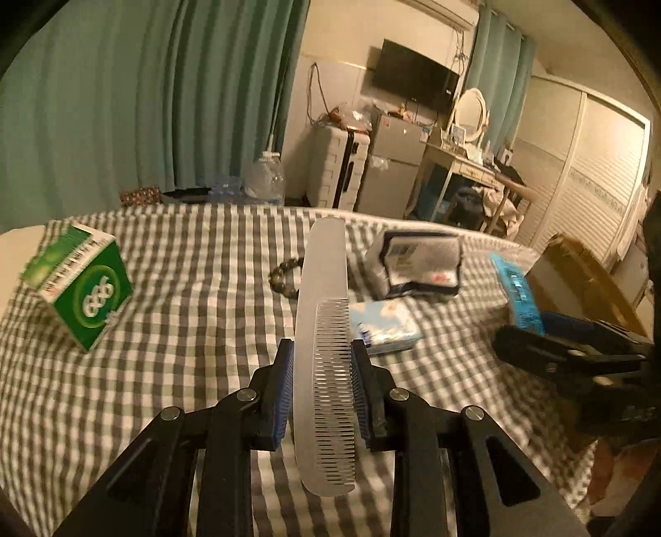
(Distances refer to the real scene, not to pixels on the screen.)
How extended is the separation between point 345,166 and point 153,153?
4.289ft

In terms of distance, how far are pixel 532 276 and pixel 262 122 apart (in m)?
1.84

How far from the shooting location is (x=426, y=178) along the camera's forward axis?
70.52 inches

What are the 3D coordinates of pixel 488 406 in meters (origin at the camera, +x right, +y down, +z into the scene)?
(0.176, 0.129, 0.199)

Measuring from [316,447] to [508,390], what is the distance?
0.840 ft

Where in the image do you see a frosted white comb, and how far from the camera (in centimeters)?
(320, 331), 13.3 centimeters

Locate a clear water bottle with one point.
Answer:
(267, 178)

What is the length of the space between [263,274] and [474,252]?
36.7 centimetres

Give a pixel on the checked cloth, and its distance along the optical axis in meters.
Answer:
(198, 289), 0.239 meters

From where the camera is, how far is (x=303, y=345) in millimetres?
127

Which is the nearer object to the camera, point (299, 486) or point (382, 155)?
point (299, 486)

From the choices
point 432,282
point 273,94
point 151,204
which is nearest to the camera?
point 432,282

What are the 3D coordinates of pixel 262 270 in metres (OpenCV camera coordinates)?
(-0.065, -0.013, 0.281)

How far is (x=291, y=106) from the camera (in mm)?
1459

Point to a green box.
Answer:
(79, 285)

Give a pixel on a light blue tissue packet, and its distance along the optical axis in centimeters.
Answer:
[386,326], 22.7 centimeters

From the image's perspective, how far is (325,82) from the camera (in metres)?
1.37

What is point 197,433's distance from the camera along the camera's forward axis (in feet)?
0.21

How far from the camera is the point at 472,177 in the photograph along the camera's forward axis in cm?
153.9

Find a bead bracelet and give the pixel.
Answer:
(281, 271)

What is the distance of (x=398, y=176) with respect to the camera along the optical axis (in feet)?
5.12

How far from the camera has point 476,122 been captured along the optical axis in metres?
1.57

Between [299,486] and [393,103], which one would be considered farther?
[393,103]
